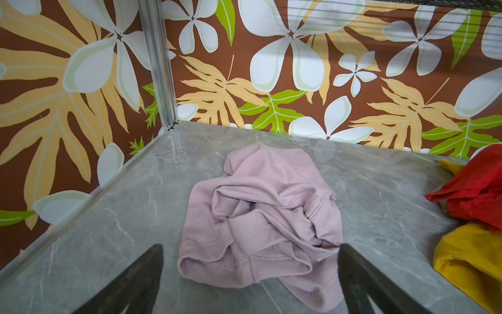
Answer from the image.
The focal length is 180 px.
depth from camera for the cloth @ (262, 228)
Answer in centimetres. Format: JSON -> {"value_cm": 20.5}
How wide is the cloth @ (262, 228) from the gripper's point of view (centimetres)? Format: JSON -> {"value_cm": 21.2}
